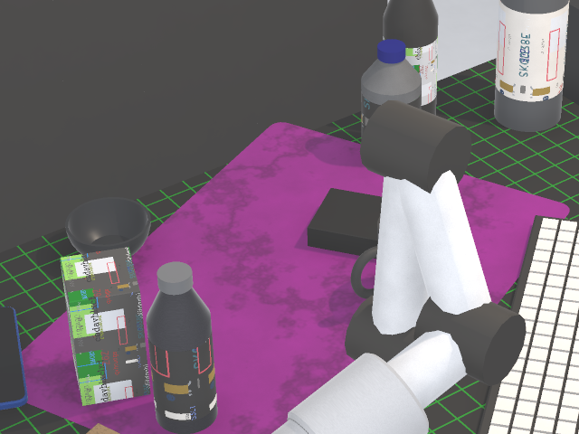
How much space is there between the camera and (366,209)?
5.781 ft

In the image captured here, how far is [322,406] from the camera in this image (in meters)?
1.22

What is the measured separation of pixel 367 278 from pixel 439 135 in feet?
1.59

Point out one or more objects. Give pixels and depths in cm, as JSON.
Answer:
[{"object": "box", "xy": [106, 325], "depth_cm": 151.6}]

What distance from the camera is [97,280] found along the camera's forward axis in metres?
1.52

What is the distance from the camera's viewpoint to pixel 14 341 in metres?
1.63

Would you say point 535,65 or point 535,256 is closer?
point 535,256

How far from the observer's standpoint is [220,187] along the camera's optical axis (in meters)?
1.85

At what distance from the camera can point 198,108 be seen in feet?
7.04

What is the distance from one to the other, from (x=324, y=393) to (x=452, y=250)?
0.14 metres

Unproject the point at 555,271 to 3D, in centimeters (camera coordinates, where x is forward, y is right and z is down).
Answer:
(167.8, 26.2, 5.4)

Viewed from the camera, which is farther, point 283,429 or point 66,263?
point 66,263

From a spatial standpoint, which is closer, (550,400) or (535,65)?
(550,400)

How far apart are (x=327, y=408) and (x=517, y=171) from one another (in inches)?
27.75

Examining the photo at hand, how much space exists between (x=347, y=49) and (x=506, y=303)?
2.193ft

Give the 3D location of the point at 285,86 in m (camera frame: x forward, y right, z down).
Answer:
(2.214, -0.005, -0.170)

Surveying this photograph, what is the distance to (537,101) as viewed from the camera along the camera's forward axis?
1.90 metres

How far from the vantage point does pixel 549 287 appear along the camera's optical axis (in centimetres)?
165.9
